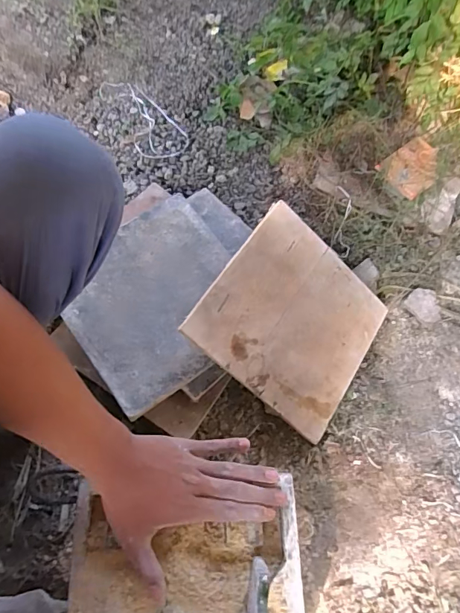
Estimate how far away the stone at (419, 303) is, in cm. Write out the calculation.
Edges: (403, 306), (439, 306)
True size ≈ 5.9 cm
Size in the image = 439 − 403 = 36 px
Focal length ≈ 430 px
Distance = focal length × true size ÷ size in the image = 430 × 5.9 ÷ 36 = 70.5 cm
